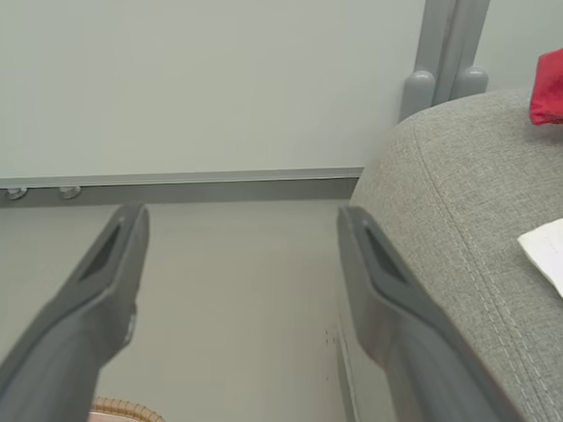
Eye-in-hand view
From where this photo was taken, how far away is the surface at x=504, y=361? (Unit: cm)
approximately 24.0 centimeters
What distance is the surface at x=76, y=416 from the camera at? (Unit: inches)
approximately 2.8 inches
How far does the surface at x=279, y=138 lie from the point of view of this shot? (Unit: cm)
approximately 70.6 centimeters
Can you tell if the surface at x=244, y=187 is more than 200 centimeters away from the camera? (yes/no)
no
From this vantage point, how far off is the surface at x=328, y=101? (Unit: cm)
approximately 66.8 centimeters
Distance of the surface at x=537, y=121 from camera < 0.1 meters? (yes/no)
no
